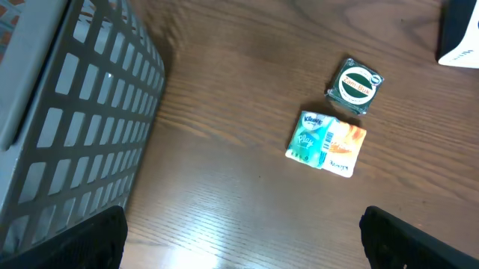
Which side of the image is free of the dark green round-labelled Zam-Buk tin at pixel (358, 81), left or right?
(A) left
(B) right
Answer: A
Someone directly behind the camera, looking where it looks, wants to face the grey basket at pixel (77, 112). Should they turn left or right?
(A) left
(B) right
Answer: A
